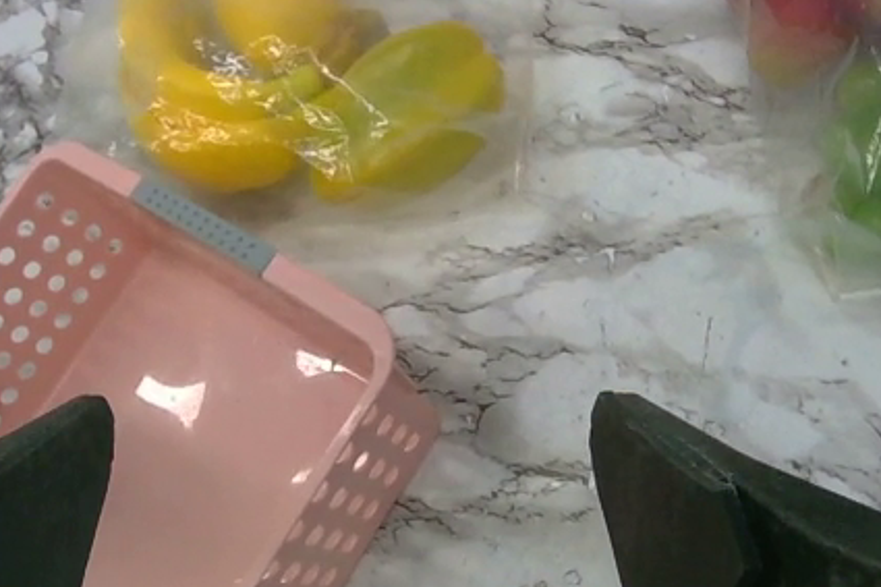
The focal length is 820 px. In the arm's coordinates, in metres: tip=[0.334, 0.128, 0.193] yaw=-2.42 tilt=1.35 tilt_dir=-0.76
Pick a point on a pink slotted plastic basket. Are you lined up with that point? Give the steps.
Pink slotted plastic basket: pixel (274, 428)
Where the gripper would land, going straight down: (549, 550)
Error right in the image ≈ -0.117 m
Error up in the image ≈ 0.061 m
Image right, in the arm's axes = (cos(yaw), sin(yaw)) = (cos(-2.42), sin(-2.42)) = (-0.751, -0.661)
Image up, in the arm's axes = (-sin(yaw), cos(yaw)) = (0.661, -0.751)
Move = error right × image right + error up × image up = -0.117 × (-0.751, -0.661) + 0.061 × (0.661, -0.751) = (0.128, 0.032) m
Target = tip + move = (0.334, 0.128) + (0.128, 0.032) = (0.462, 0.160) m
Distance to move = √(0.128² + 0.032²) = 0.132 m
Lined up (within 0.02 m)? 0.132 ≥ 0.02, so no
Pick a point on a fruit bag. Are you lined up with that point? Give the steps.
Fruit bag: pixel (311, 23)
Where the gripper would land, going straight down: (549, 550)
Error right in the image ≈ -0.074 m
Error up in the image ≈ 0.230 m
Image right, in the arm's axes = (cos(yaw), sin(yaw)) = (cos(-2.42), sin(-2.42)) = (-0.751, -0.661)
Image up, in the arm's axes = (-sin(yaw), cos(yaw)) = (0.661, -0.751)
Move = error right × image right + error up × image up = -0.074 × (-0.751, -0.661) + 0.230 × (0.661, -0.751) = (0.208, -0.124) m
Target = tip + move = (0.334, 0.128) + (0.208, -0.124) = (0.542, 0.004) m
Distance to move = √(0.208² + (-0.124)²) = 0.242 m
Lined up (within 0.02 m)? 0.242 ≥ 0.02, so no
